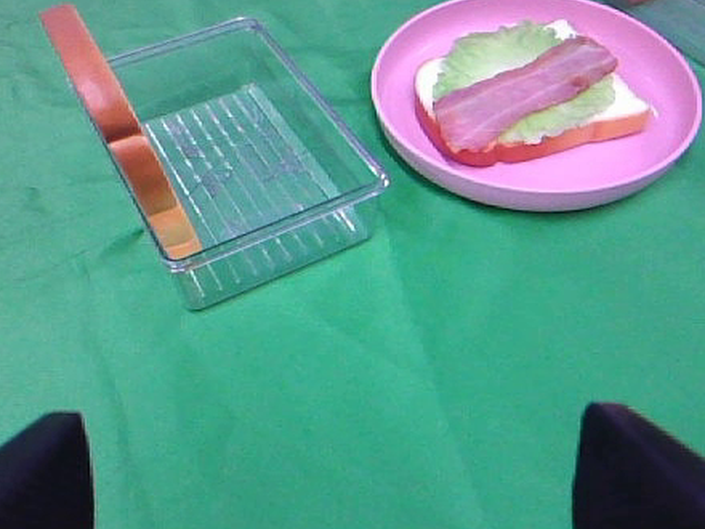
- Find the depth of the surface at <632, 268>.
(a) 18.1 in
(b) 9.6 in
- (a)
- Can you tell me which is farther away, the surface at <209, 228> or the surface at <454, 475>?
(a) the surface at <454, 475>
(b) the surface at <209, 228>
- (b)
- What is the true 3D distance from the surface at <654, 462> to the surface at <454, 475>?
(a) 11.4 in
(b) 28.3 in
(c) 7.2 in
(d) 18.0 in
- (a)
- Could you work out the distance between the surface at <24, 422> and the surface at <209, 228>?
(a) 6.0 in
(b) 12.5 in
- (a)
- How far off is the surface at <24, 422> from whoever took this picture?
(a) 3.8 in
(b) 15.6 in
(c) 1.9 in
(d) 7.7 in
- (b)
